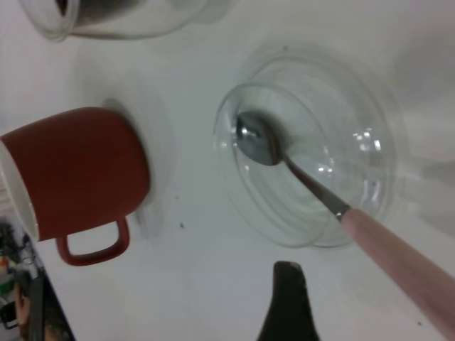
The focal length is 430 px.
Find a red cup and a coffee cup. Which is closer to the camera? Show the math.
Red cup: pixel (79, 171), depth ≈ 29.7 cm
Coffee cup: pixel (114, 17), depth ≈ 18.3 cm
Comparison: 18.3 < 29.7
Closer to the camera: coffee cup
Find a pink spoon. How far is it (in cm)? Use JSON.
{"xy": [313, 185], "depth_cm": 19.1}
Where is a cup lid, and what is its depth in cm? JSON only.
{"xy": [355, 142], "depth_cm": 17.3}
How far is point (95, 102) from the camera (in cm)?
37.5
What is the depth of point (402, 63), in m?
0.148
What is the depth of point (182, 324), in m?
0.387
